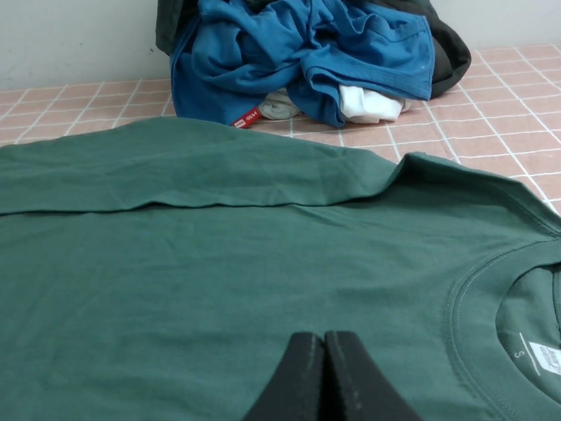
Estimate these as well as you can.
Prompt: camera to point [241, 398] distance pls
Response: Around 296mm

Prompt: distance from camera to point [522, 24]?
Response: Around 732mm

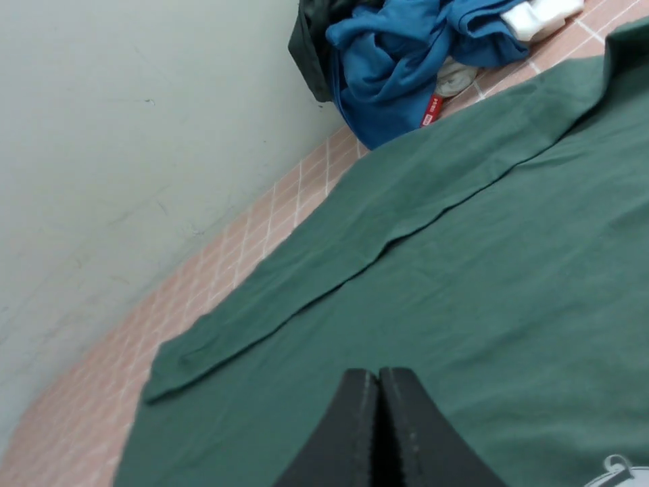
Prompt: camera to point [429, 441] distance pls
Response: Around 86mm

Prompt: distance from camera to point [462, 381]?
Response: Around 332mm

